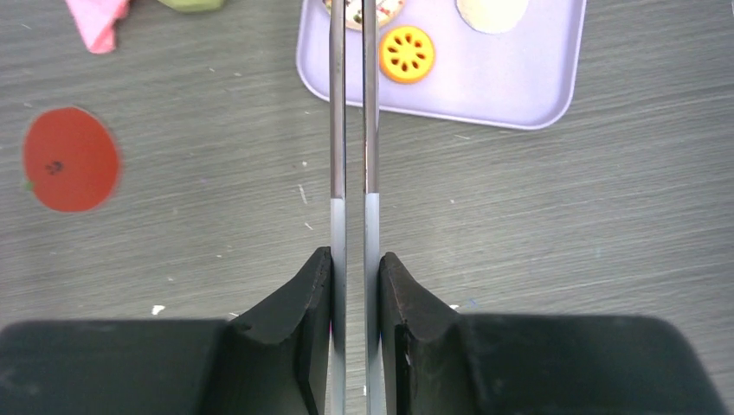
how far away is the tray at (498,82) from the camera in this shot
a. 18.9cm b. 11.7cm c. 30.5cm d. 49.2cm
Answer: c. 30.5cm
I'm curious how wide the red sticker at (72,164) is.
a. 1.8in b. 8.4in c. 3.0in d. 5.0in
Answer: c. 3.0in
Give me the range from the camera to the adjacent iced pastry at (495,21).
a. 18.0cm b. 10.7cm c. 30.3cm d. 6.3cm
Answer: c. 30.3cm
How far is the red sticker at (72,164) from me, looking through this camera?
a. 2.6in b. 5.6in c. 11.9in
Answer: c. 11.9in
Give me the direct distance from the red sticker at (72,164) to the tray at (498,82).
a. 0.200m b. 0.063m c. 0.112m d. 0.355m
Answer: d. 0.355m
